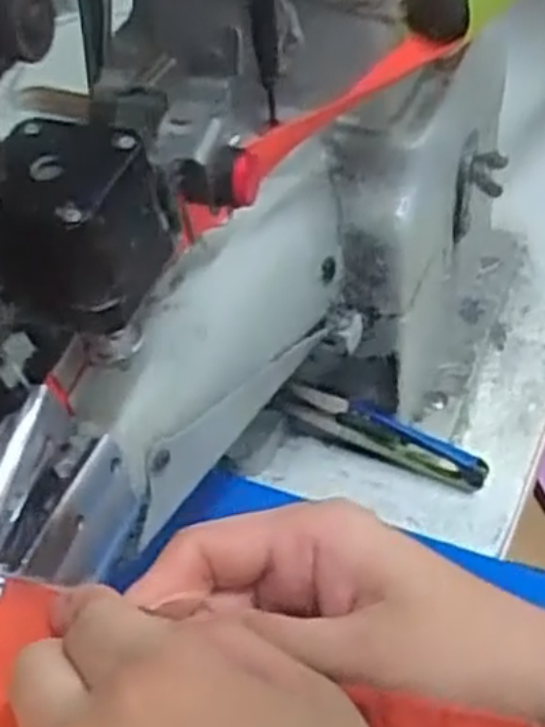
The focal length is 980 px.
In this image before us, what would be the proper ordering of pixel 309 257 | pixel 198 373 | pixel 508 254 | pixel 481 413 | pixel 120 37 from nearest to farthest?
pixel 198 373 < pixel 309 257 < pixel 120 37 < pixel 481 413 < pixel 508 254

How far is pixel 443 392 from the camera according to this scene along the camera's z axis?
0.560m

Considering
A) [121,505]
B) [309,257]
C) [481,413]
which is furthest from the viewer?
[481,413]

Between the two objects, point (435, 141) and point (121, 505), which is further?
point (435, 141)

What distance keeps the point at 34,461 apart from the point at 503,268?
0.397 meters

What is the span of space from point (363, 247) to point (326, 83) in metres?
0.070

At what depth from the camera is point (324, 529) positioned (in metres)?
0.292

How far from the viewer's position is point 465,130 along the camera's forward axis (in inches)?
19.62

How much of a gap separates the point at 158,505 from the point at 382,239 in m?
0.161

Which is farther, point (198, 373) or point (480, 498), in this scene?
point (480, 498)

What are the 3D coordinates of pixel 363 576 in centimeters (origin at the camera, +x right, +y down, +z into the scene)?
(2.7, 6.2, 28.3)

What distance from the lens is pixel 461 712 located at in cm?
25.1

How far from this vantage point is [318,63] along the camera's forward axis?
43.5 cm

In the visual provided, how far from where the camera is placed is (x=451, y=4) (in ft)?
1.402

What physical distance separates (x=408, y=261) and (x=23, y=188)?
225 millimetres

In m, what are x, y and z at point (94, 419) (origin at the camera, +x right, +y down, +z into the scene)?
(-0.062, 0.020, 0.343)

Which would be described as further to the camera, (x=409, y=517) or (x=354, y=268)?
(x=409, y=517)

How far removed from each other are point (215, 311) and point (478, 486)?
0.640ft

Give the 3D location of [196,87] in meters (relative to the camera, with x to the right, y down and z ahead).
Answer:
(-0.023, -0.083, 0.315)

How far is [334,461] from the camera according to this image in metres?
0.543

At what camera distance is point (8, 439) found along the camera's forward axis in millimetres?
304

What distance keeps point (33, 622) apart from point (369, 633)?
0.320ft

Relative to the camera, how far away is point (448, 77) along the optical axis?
18.12 inches
